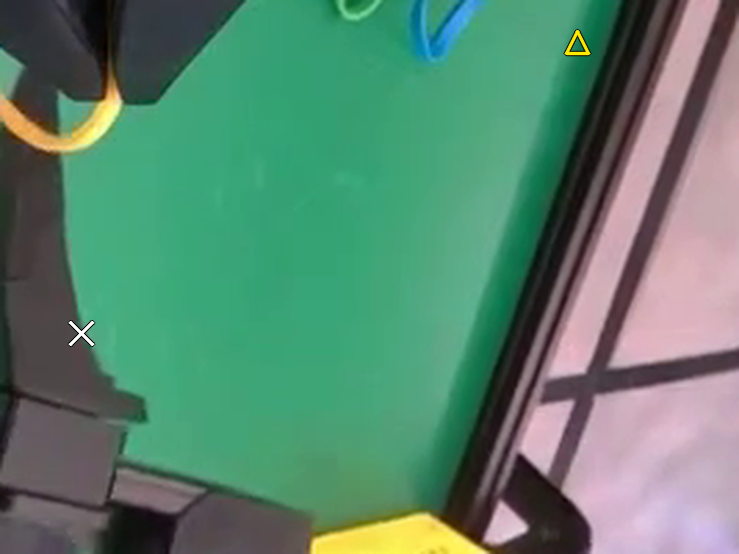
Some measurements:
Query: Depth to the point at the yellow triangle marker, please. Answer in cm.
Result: It's roughly 41.4 cm from the lens.
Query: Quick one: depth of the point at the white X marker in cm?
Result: Estimated at 16.6 cm.
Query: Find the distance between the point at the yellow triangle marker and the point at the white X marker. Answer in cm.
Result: It's about 30.9 cm.
